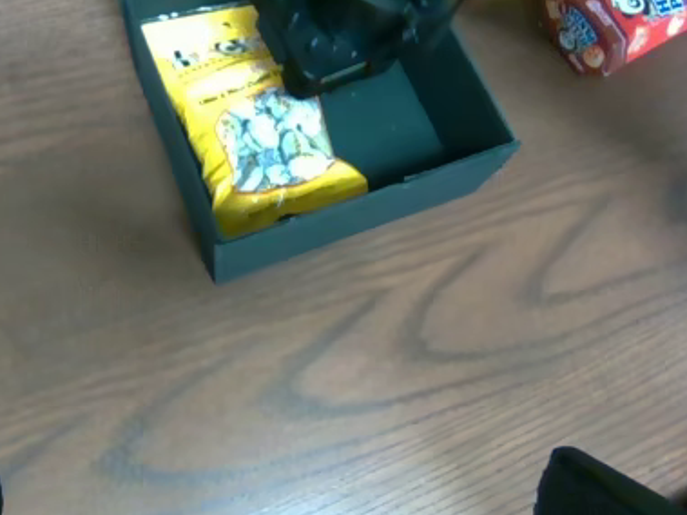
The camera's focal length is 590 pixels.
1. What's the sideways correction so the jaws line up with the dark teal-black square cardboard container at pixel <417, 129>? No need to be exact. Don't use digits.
Twelve centimetres to the right
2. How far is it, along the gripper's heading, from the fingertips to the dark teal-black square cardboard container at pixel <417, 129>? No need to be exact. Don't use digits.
Thirty-eight centimetres
